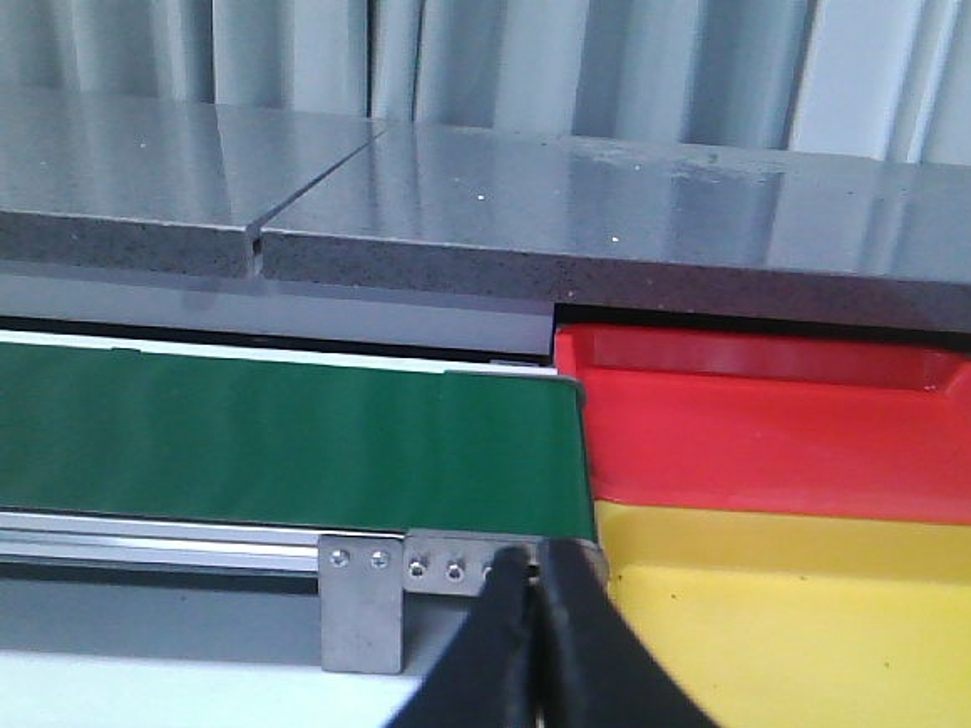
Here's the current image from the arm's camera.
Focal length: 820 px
- left or right: which way does the long glossy green conveyor belt @ [109, 430] go to reach the bright yellow tray @ [888, 660]?
A) left
B) right
- B
- in the photo, does the long glossy green conveyor belt @ [109, 430] have to go down or up to get to the bright yellow tray @ [888, 660]?
A) up
B) down
- B
